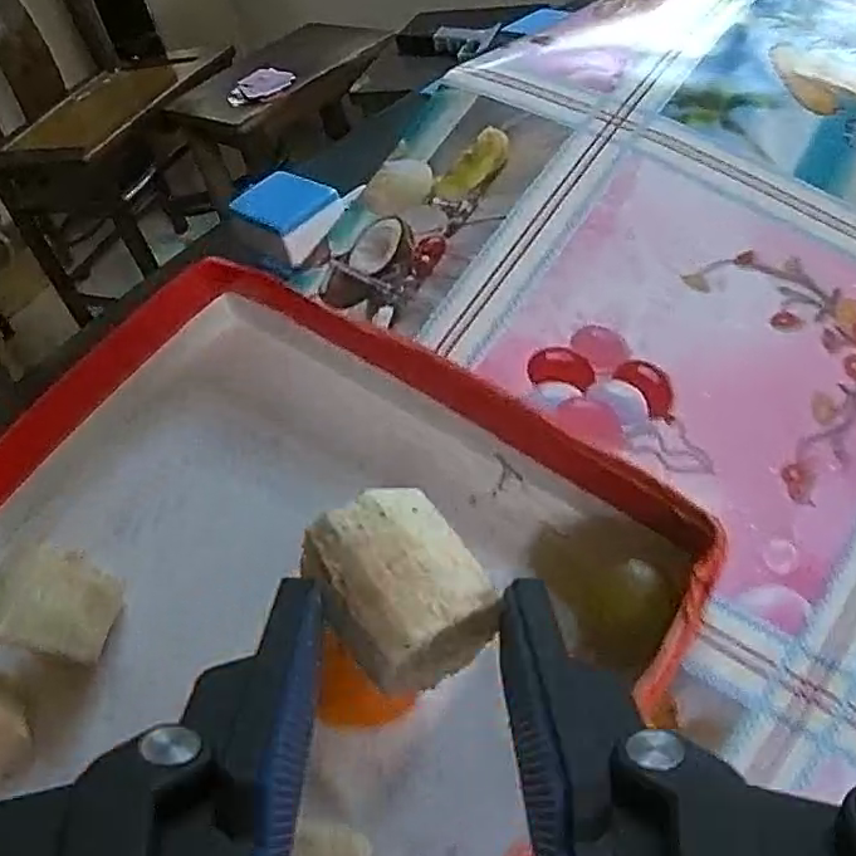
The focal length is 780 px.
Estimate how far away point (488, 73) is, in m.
0.29
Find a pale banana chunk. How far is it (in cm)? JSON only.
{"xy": [411, 606], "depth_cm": 11.4}
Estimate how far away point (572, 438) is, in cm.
19.2
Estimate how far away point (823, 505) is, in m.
0.19
